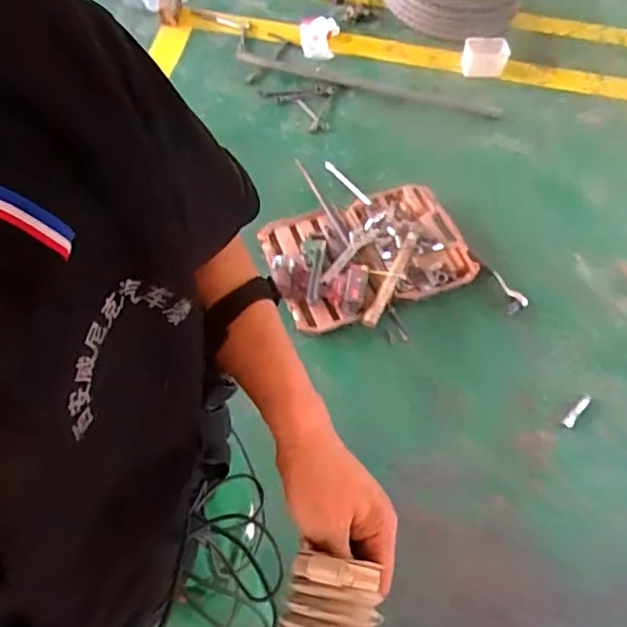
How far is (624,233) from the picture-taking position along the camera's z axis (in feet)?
5.972

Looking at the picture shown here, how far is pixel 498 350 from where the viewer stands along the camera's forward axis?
1642 mm

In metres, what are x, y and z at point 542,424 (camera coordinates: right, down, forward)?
(0.594, 0.288, 1.553)

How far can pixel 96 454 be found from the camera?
34.0cm

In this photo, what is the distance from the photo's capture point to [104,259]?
0.278m

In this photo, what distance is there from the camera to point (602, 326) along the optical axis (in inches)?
66.11

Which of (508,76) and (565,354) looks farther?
(508,76)

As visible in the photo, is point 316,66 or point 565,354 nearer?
point 565,354

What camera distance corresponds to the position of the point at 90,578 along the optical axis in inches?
16.23

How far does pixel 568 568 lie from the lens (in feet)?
4.533

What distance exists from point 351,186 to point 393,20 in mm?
774

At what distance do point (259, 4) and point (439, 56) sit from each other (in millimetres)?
680

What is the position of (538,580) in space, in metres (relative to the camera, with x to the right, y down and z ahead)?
(0.514, 0.610, 1.366)

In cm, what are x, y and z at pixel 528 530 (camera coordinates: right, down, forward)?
(50.9, 51.4, 141.9)

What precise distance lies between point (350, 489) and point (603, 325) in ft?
4.953

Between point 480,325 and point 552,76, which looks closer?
point 480,325

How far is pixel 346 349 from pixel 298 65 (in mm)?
1070

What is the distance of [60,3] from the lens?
0.243 m

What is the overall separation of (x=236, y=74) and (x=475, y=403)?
51.69 inches

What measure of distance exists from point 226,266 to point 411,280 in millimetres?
1271

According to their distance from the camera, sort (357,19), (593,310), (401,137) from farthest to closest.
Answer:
(357,19) → (401,137) → (593,310)

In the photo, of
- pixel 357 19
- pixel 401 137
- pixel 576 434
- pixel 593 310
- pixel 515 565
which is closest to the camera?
pixel 515 565

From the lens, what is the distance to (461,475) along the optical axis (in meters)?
1.478
